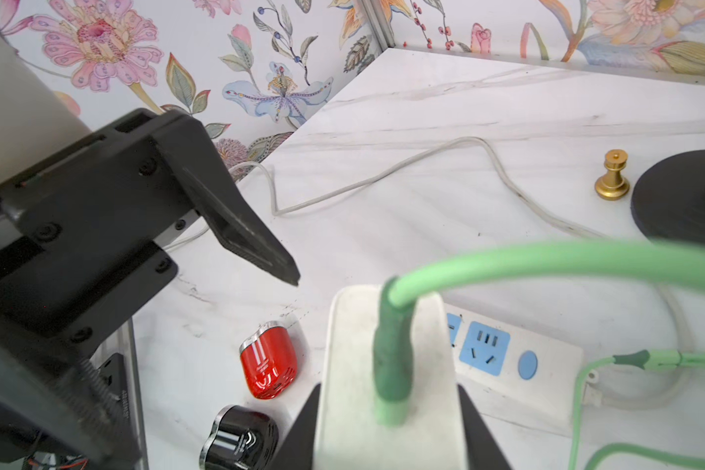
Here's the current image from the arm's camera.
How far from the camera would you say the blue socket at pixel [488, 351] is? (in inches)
Somewhere near 11in.
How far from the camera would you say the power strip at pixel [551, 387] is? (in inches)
Somewhere near 9in.
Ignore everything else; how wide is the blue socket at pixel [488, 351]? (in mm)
33mm
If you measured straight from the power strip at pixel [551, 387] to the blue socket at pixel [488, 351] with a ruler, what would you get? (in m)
~0.05m
